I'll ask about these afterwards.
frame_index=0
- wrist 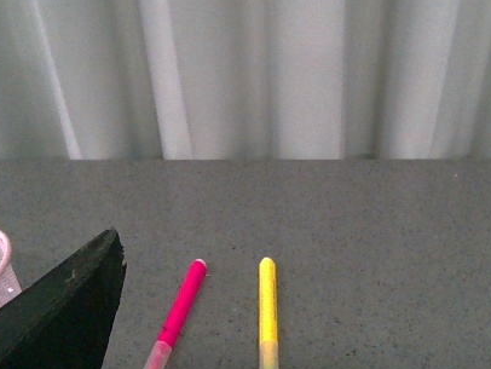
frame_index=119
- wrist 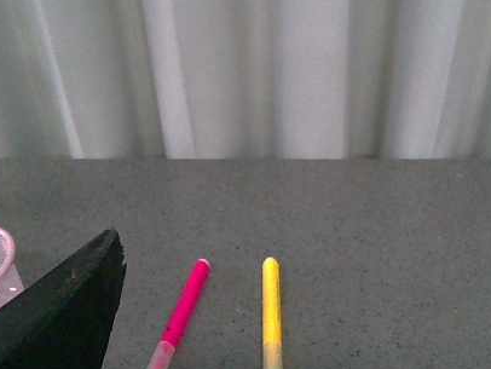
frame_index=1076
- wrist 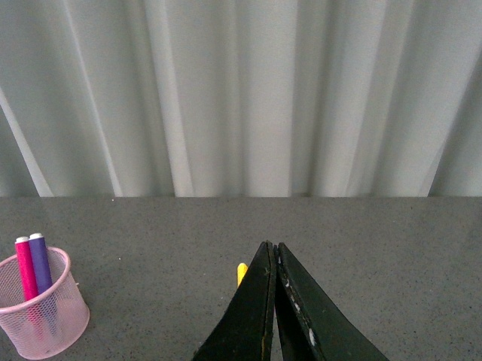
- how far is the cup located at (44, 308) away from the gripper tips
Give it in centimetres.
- about 31.2 centimeters
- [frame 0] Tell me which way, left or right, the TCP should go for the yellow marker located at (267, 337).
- left
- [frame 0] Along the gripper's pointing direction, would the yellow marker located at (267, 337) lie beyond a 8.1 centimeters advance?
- yep
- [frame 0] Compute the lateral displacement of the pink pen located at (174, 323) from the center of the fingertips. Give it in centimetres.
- left by 9.2 centimeters
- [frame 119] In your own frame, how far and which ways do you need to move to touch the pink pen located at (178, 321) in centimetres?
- left by 8.9 centimeters; down by 26.5 centimeters; forward by 19.6 centimeters
